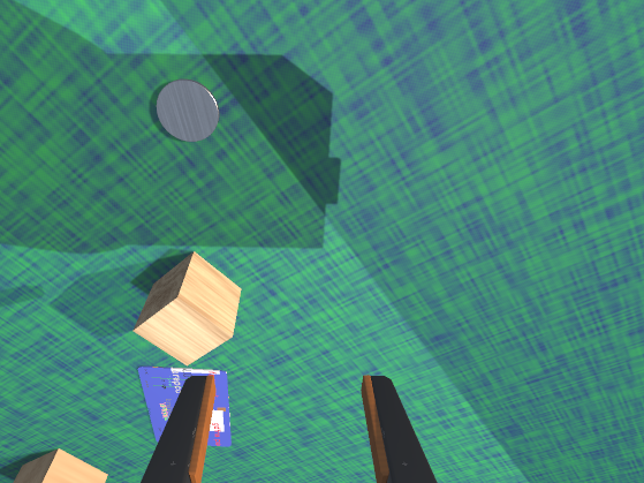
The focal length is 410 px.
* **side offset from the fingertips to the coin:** Left by 0.038 meters.
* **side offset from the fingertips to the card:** Left by 0.075 meters.
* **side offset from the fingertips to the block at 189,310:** Left by 0.042 meters.
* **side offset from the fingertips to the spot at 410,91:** Right by 0.045 meters.
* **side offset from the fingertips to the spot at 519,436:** Right by 0.156 meters.
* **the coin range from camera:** 0.157 meters.
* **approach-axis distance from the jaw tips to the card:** 0.088 meters.
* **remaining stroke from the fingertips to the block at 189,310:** 0.053 meters.
